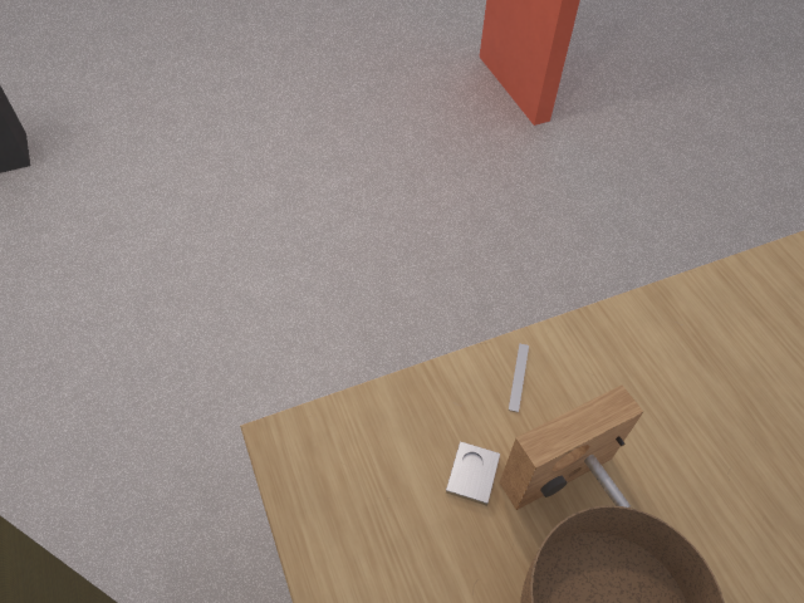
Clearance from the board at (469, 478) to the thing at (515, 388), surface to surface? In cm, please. 6 centimeters
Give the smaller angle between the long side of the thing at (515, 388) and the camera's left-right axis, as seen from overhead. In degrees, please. 76 deg
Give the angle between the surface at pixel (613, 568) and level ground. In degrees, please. 0 deg
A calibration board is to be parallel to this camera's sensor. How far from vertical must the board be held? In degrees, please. 54 deg
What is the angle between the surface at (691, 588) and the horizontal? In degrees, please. 87 deg
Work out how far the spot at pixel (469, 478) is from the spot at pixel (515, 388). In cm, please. 13 centimeters
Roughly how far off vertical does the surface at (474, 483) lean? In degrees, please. 90 deg
